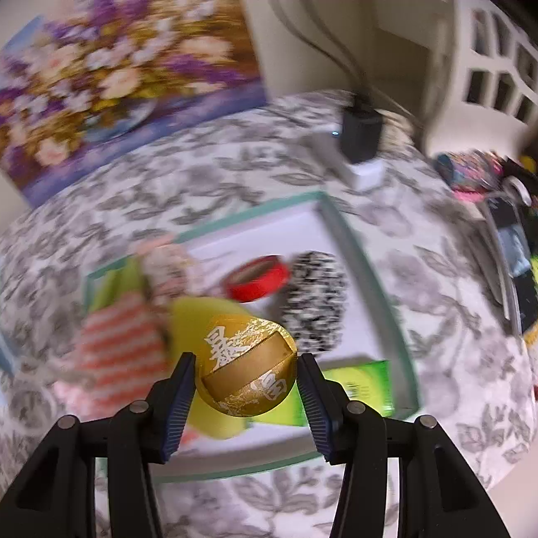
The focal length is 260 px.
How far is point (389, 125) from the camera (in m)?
0.27
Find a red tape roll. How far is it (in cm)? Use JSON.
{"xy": [261, 277], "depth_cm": 20.1}
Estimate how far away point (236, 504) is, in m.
0.17
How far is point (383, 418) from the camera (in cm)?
6.6
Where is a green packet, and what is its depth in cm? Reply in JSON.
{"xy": [367, 383], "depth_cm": 17.1}
